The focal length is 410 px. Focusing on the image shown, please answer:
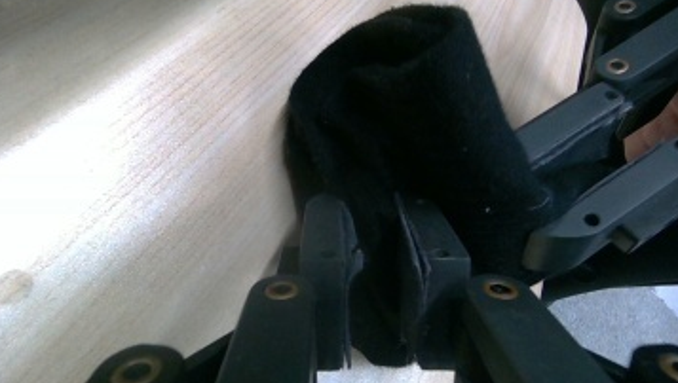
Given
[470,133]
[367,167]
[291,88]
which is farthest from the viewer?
[291,88]

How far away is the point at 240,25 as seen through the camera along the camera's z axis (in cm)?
12.7

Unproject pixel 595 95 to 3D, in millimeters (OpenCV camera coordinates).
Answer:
(60, -22, 97)

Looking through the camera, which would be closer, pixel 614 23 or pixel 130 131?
pixel 130 131

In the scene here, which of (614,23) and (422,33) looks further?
(614,23)

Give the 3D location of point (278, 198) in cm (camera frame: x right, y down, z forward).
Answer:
(-1.7, 0.2, 11.7)

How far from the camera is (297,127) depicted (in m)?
0.120

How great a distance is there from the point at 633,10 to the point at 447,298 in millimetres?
104

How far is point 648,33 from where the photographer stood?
0.113 metres

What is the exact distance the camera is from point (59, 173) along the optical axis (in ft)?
0.281

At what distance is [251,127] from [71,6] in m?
0.052

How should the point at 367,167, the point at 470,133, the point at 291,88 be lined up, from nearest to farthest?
the point at 470,133 → the point at 367,167 → the point at 291,88

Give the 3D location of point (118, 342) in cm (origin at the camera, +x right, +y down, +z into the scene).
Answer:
(-4.6, 3.1, 8.3)

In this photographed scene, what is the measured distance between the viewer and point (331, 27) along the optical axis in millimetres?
152

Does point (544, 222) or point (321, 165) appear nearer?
point (544, 222)

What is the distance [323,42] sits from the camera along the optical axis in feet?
0.483

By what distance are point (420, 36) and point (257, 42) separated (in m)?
0.064

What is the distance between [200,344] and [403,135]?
2.60 inches

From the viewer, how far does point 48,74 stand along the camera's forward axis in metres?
0.090

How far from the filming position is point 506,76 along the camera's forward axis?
8.95 inches

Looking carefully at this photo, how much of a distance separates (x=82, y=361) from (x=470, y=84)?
0.093 metres

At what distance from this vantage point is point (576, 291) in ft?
1.302

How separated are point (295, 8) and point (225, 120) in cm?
5.6
